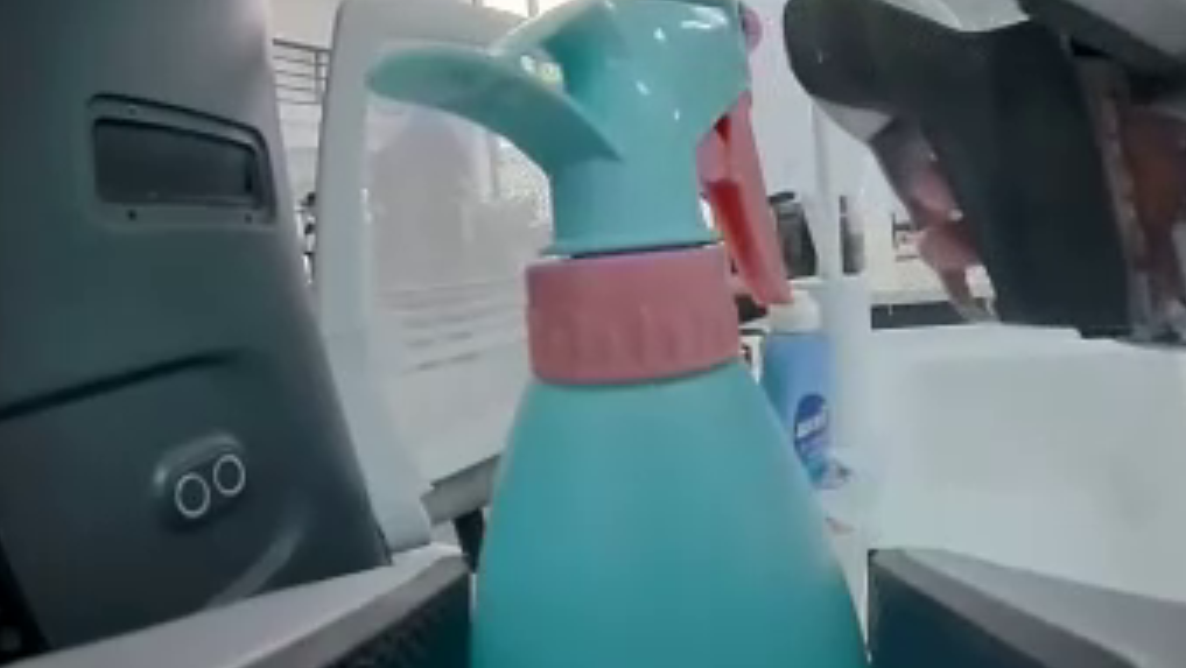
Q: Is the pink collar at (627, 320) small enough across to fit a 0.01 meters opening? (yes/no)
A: no
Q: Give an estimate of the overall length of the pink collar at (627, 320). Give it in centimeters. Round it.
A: 3
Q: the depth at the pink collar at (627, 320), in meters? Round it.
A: 0.08
